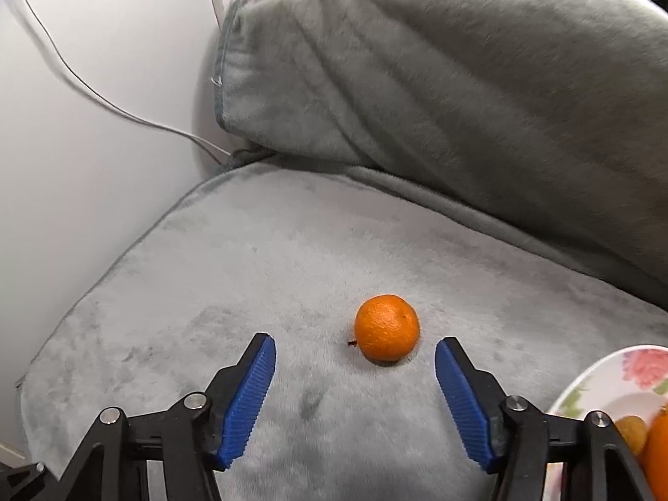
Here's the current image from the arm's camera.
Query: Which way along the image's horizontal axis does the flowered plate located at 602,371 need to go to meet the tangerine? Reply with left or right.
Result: left
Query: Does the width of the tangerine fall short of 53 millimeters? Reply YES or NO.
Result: YES
